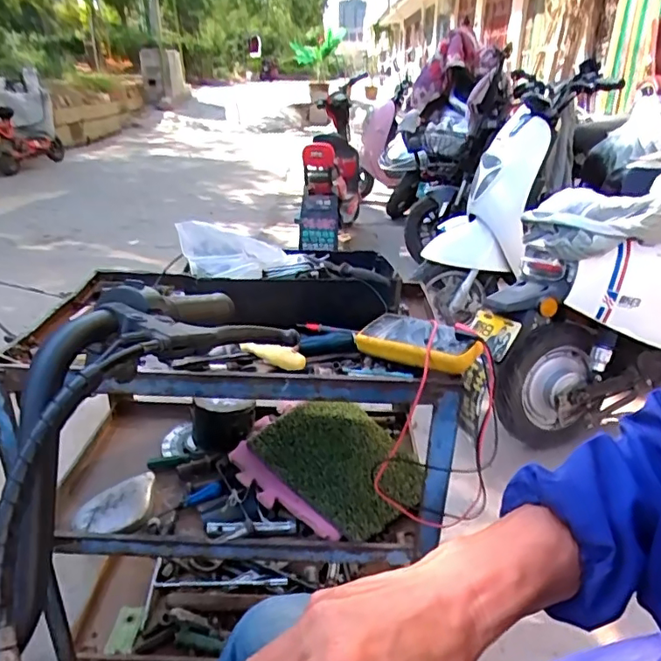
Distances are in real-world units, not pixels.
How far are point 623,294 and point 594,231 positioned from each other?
19.6 centimetres

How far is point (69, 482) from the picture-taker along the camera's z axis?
98.3 centimetres

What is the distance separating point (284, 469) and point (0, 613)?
0.691 metres

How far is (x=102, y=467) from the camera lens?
102.8 cm

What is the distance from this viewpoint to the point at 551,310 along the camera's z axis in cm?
146.9

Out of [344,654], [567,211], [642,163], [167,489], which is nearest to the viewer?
[344,654]

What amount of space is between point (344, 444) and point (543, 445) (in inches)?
34.86

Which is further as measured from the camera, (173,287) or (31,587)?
(173,287)

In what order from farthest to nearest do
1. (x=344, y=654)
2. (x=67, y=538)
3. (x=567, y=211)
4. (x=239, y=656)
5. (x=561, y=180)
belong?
(x=561, y=180) > (x=567, y=211) > (x=67, y=538) > (x=239, y=656) > (x=344, y=654)

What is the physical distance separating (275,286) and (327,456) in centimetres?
34.3

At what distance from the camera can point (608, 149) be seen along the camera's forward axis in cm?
237.4

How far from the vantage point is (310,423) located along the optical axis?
3.379 ft

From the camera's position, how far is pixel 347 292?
0.829 meters

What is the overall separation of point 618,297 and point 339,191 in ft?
5.674

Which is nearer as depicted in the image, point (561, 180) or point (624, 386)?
point (624, 386)

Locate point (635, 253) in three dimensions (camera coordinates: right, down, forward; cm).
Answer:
(79.2, -19.9, 142.4)

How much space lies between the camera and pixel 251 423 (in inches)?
41.82

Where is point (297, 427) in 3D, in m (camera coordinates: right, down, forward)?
(-0.061, 0.180, 1.023)

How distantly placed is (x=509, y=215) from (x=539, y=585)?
1.738 m

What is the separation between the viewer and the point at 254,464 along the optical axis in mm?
961

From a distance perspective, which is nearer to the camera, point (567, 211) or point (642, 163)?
point (567, 211)

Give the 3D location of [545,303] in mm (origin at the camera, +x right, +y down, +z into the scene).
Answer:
(570, -71, 1453)

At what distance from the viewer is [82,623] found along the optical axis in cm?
100.9
